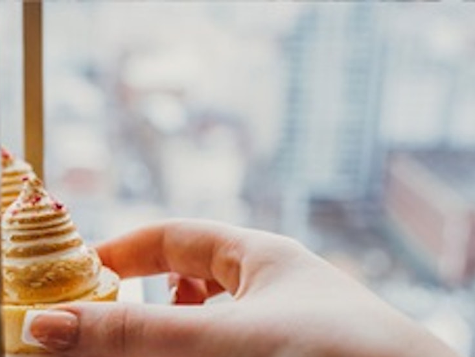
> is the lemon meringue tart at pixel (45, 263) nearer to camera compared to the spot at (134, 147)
yes
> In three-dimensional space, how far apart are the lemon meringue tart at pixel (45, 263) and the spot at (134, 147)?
~25.4 centimeters
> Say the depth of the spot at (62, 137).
I'd say 77.7 centimeters.
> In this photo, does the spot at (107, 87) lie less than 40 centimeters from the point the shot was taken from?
no
